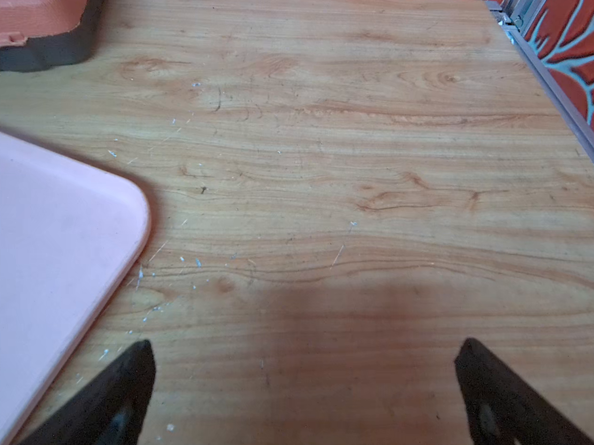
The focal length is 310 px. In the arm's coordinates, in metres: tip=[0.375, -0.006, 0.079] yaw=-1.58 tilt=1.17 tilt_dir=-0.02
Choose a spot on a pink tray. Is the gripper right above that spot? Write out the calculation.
Pink tray: pixel (8, 233)
Spot straight below the gripper: (304, 392)
Gap right in the image: about -0.169 m
Gap up in the image: about 0.068 m
Image right, in the arm's axes = (cos(yaw), sin(yaw)) = (cos(-1.58), sin(-1.58)) = (-0.009, -1.000)
Image up, in the arm's axes = (-sin(yaw), cos(yaw)) = (1.000, -0.009)
Move = gap right * image right + gap up * image up = -0.169 * (-0.009, -1.000) + 0.068 * (1.000, -0.009) = (0.070, 0.168) m
Target = tip + move = (0.375, -0.006) + (0.070, 0.168) = (0.445, 0.162) m
Distance to move = sqrt(0.070^2 + 0.168^2) = 0.182 m
Lined up (within 0.02 m)? 0.182 >= 0.02, so no
